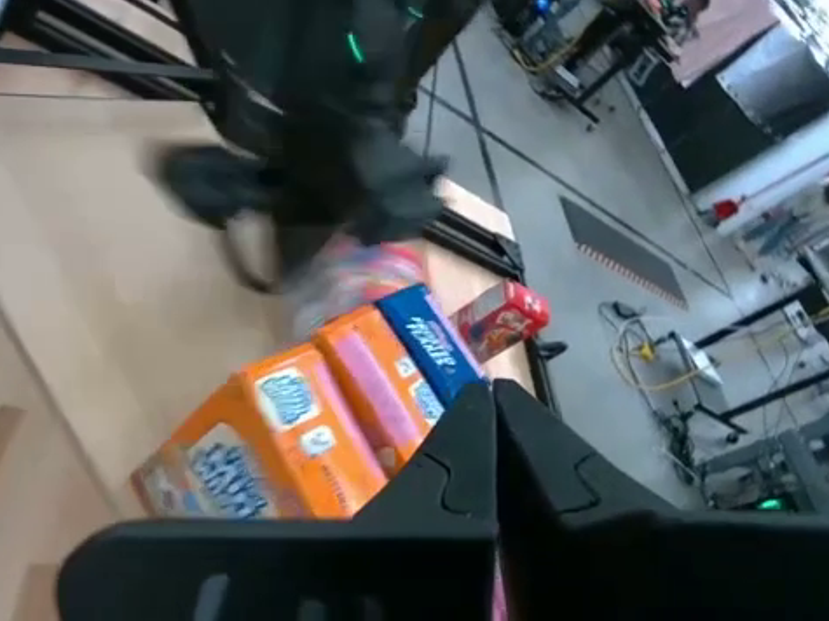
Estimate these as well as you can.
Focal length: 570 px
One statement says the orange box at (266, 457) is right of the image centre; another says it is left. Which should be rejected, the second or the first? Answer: the first
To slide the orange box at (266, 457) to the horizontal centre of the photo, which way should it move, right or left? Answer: right
